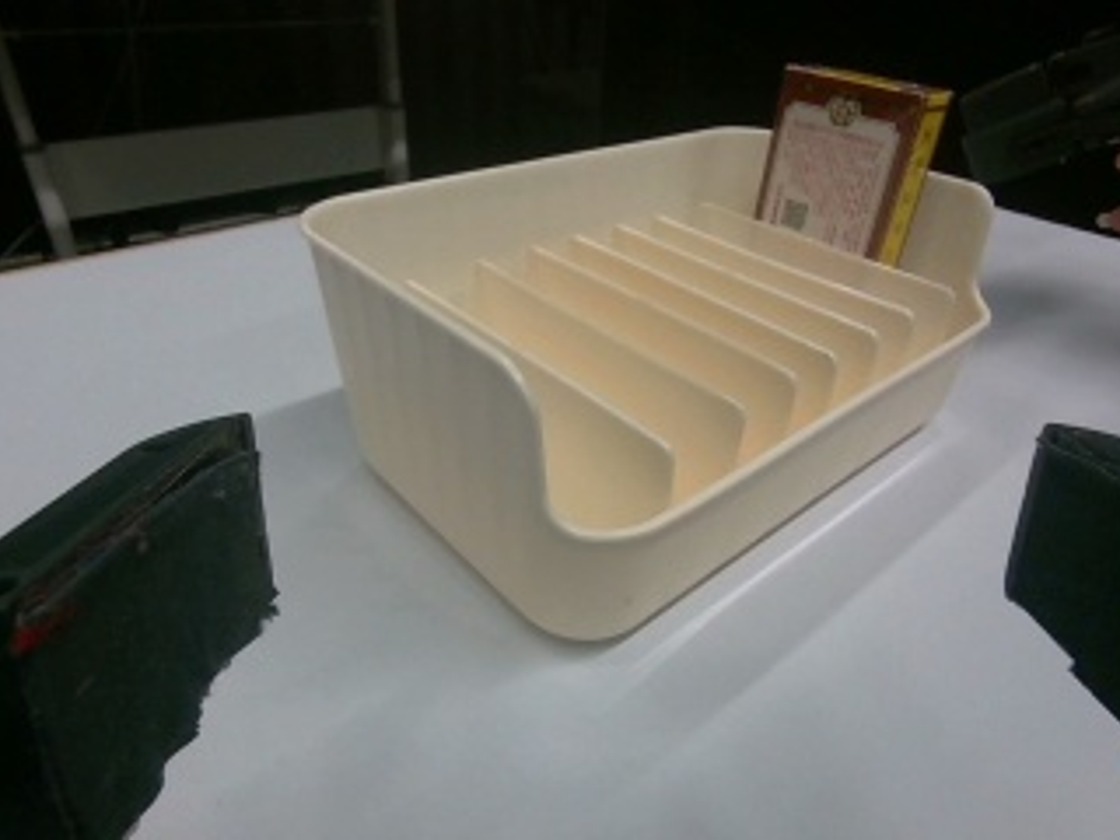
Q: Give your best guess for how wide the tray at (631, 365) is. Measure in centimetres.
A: 22.9
